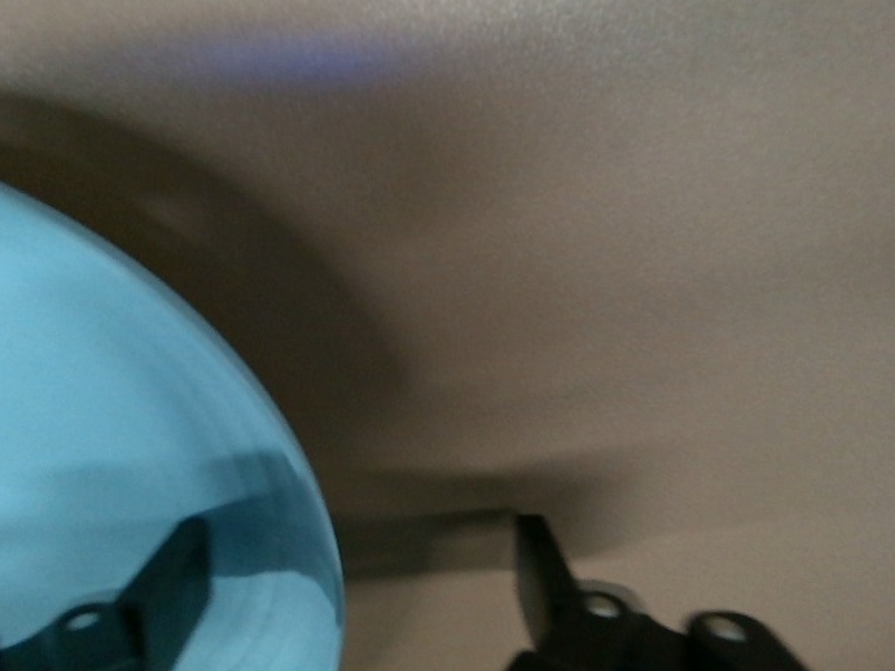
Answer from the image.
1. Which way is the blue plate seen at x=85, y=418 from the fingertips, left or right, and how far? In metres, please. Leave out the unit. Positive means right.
-0.061
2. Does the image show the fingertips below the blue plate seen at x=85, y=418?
yes
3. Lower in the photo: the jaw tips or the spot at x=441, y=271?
the jaw tips
